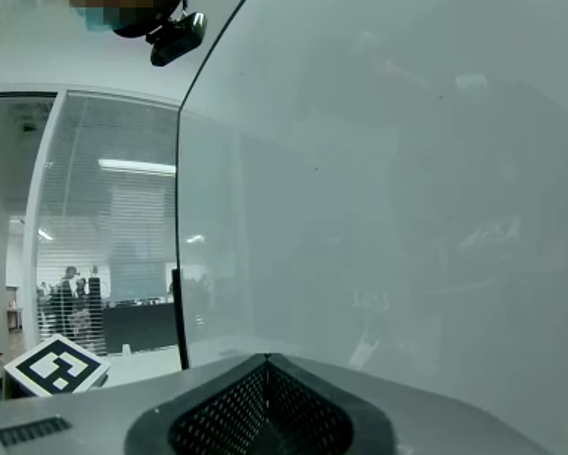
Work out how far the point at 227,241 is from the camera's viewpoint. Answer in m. 0.334 metres
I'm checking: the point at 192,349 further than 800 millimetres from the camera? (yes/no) no
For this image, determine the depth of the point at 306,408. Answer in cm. 7.0 centimetres
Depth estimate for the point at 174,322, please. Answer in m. 1.042 metres
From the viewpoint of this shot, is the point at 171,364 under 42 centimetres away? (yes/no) no
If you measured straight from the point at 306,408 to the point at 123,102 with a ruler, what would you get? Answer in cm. 178.2 centimetres
